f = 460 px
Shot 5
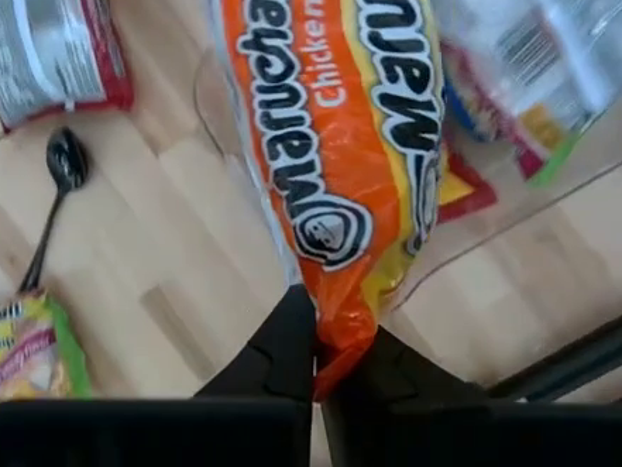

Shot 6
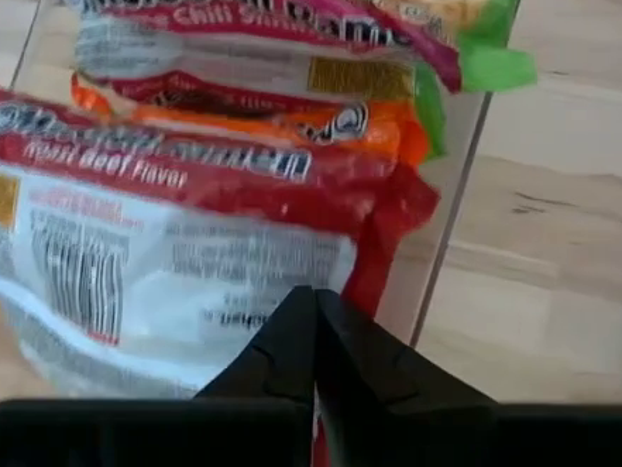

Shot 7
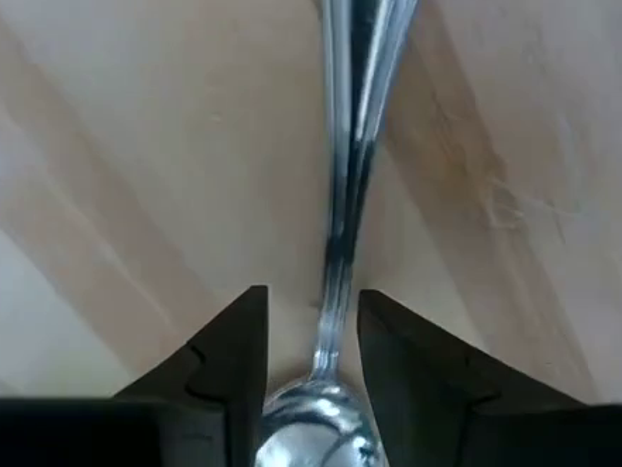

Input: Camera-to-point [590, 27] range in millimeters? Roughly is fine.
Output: 87
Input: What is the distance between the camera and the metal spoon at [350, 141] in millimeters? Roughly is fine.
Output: 96
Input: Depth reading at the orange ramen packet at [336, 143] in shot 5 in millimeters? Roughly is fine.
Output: 82
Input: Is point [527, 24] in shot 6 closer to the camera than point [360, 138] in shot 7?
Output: No.
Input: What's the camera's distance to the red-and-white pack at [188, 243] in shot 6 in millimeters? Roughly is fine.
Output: 114
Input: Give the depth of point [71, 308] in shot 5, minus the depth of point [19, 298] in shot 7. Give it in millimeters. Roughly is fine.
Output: 265
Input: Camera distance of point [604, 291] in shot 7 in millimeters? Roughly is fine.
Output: 113
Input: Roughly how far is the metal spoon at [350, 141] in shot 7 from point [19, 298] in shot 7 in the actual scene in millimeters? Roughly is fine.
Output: 96
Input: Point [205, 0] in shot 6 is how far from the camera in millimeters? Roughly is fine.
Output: 114
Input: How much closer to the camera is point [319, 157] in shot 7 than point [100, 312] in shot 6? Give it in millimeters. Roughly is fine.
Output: 21
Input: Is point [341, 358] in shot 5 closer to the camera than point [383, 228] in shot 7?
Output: Yes.
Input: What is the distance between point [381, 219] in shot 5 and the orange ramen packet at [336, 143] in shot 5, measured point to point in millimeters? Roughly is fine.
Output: 16
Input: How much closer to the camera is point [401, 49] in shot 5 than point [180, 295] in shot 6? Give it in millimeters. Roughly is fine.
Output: 28
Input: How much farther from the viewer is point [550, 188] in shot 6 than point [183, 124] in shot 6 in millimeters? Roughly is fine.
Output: 85
